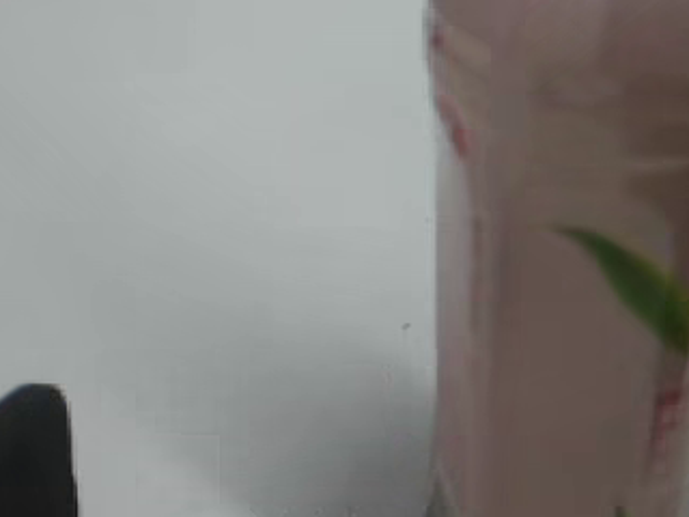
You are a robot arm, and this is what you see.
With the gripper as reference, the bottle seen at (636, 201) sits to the right.
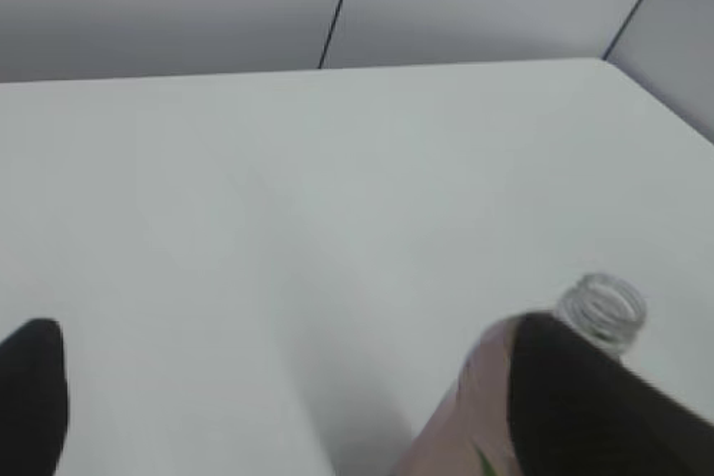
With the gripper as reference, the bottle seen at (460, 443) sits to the right.
